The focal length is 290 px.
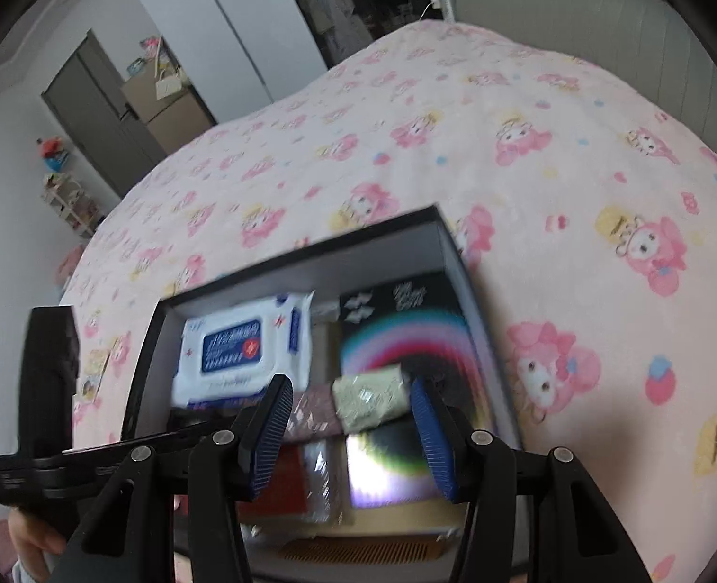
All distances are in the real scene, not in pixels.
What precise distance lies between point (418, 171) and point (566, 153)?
0.20 meters

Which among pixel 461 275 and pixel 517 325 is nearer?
pixel 461 275

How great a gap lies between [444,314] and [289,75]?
1.80 metres

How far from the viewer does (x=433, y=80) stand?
45.7 cm

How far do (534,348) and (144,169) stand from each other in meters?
3.05

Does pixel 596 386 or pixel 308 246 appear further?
pixel 308 246

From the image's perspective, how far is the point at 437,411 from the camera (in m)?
0.09

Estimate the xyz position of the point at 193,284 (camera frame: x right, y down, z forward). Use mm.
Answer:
(-260, -13, 409)

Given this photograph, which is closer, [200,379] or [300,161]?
[200,379]

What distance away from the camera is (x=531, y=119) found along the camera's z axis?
29.3 centimetres

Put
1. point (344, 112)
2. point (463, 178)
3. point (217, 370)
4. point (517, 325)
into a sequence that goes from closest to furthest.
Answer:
point (517, 325), point (217, 370), point (463, 178), point (344, 112)

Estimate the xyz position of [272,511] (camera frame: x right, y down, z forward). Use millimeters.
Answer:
(-62, 160, 163)

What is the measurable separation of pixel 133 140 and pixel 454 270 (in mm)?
2908

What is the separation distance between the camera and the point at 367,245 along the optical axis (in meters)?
0.23

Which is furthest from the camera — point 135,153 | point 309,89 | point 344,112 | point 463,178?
point 135,153

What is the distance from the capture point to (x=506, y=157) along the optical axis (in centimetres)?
29.3

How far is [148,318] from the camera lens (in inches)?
16.06

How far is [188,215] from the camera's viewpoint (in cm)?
56.1

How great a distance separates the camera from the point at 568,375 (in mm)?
162

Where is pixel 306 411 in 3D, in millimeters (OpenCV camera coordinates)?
(-37, 86, 195)

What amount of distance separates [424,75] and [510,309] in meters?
0.55

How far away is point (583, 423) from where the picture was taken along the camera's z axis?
0.456 ft

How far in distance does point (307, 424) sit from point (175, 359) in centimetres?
17.3
